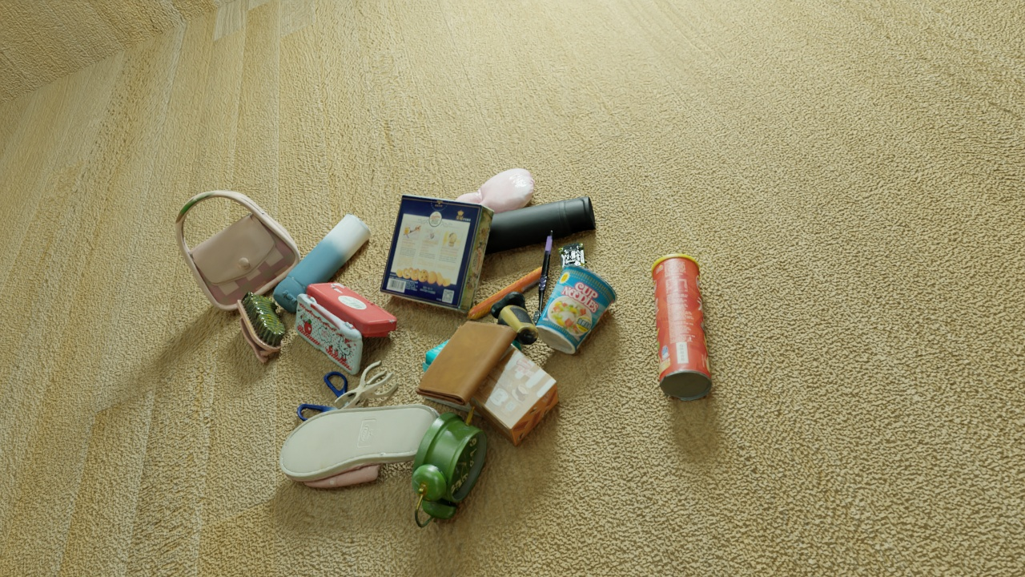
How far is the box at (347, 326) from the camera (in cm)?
129.0
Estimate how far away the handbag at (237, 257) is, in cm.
139.9
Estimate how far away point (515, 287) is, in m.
1.215
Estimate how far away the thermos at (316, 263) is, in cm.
140.9
